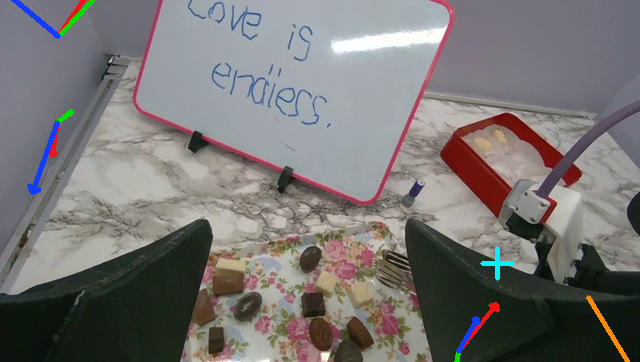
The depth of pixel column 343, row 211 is 50.4 cm.
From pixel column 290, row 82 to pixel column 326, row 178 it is 15.0 cm.
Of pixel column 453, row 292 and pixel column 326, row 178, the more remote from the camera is pixel column 326, row 178.
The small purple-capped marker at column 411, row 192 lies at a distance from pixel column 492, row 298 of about 45.0 cm.
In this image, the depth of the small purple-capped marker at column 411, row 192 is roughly 51.3 cm.
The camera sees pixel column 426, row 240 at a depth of 12.1 cm.
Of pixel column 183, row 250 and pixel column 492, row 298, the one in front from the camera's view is pixel column 492, row 298.
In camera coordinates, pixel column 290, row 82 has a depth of 47.8 cm.
